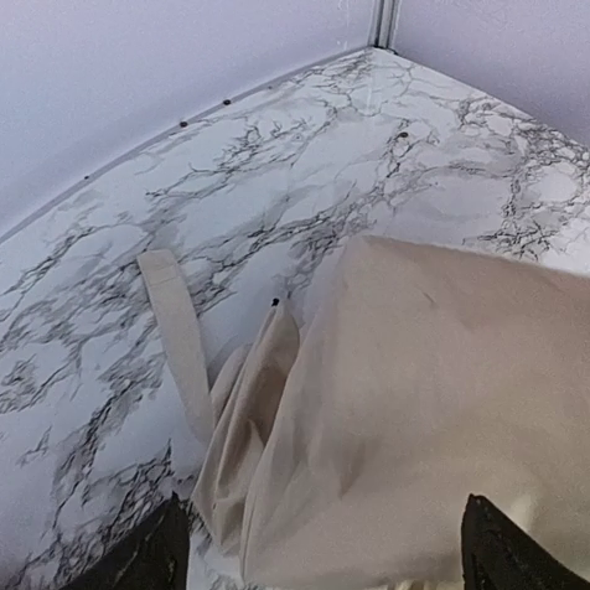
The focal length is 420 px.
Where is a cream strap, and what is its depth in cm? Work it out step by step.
Location: (174, 336)
Edge pixels: (165, 352), (201, 341)
Span in the image = √((201 − 165)² + (352 − 341)²) = 38 px
Physical span ≈ 2.7 cm
Distance from the camera = focal length × physical span / span in the image = 420 × 2.7 / 38 = 29.8 cm
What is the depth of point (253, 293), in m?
0.31
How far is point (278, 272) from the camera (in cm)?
32.1
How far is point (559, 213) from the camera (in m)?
0.38
